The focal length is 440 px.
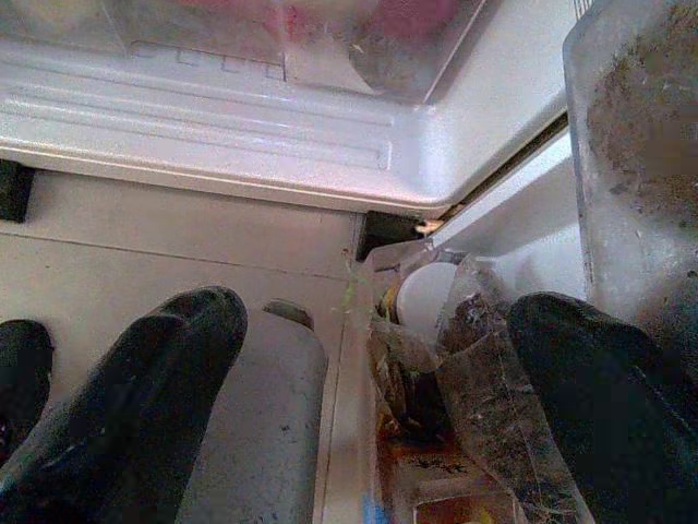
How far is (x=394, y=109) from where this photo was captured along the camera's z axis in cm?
48.9

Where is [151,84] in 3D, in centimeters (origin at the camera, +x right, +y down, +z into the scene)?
(-20.6, -17.9, 45.9)

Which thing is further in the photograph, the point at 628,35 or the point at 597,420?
the point at 628,35

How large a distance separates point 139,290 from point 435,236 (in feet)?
1.221

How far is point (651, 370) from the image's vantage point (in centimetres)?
6.6

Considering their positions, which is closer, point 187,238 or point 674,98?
point 674,98

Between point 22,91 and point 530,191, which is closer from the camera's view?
point 530,191

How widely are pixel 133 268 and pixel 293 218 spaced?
0.207 meters

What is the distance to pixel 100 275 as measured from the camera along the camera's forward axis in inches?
21.40

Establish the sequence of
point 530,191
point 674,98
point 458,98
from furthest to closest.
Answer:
point 458,98 > point 530,191 > point 674,98

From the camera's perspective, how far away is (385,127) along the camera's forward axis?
0.493m

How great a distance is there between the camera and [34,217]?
21.29 inches

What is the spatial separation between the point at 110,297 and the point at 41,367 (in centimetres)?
10.7

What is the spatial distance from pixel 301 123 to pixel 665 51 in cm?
42.3

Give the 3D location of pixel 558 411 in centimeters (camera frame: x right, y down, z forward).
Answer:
(4.1, 3.0, 8.7)

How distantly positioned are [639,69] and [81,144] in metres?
0.482

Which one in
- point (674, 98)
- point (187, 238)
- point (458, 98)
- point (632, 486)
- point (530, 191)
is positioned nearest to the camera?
point (632, 486)

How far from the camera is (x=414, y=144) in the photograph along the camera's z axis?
49.3 cm

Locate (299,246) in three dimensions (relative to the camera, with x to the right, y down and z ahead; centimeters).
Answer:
(-6.3, -1.4, 56.8)

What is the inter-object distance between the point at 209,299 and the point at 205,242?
49.3 cm

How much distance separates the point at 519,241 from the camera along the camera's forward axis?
357mm

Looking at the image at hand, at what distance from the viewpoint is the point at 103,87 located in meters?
0.456

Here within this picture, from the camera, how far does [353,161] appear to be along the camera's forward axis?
0.485 m
